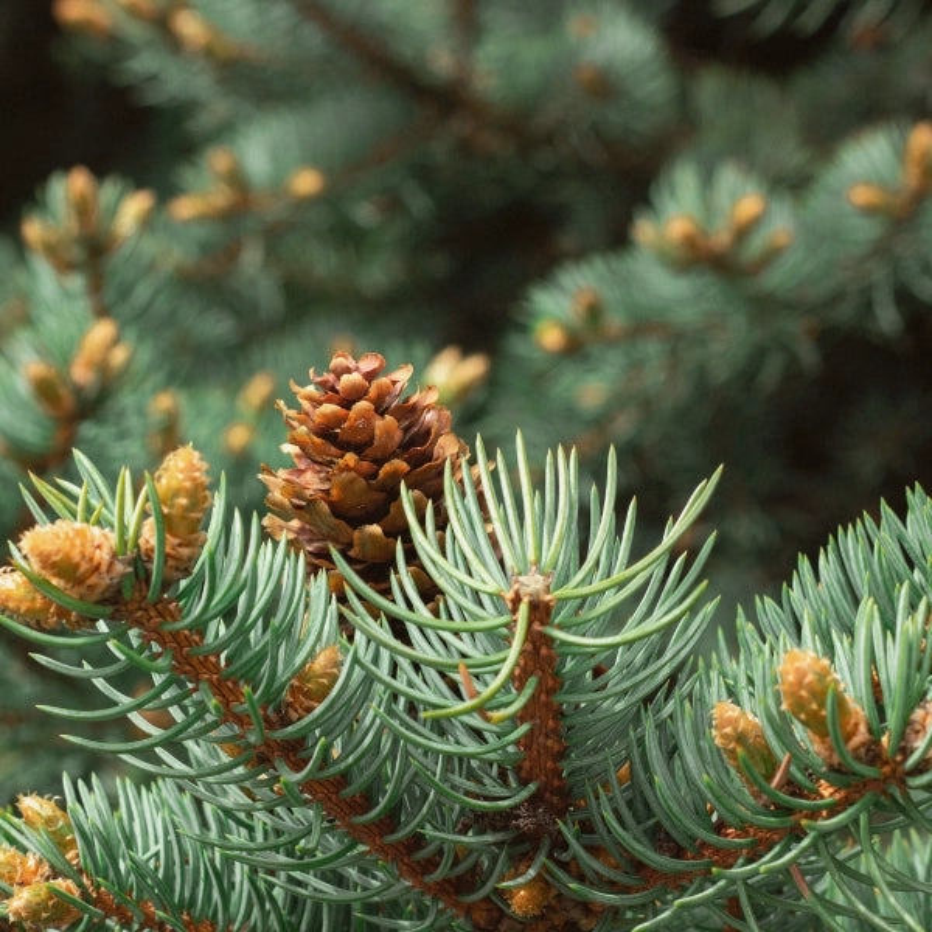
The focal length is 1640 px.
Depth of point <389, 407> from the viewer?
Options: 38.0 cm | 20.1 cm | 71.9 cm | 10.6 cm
38.0 cm
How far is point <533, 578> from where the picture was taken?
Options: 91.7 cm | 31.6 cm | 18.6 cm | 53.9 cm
31.6 cm
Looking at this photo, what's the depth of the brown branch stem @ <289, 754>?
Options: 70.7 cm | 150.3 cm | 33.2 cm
33.2 cm
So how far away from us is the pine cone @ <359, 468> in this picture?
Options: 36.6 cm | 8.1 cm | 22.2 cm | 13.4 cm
36.6 cm
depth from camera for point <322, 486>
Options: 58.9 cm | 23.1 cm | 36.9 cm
36.9 cm
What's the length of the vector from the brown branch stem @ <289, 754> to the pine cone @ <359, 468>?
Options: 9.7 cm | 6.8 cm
6.8 cm
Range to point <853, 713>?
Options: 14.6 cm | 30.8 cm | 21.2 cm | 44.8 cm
30.8 cm
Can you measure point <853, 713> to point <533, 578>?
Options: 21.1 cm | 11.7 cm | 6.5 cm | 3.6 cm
6.5 cm
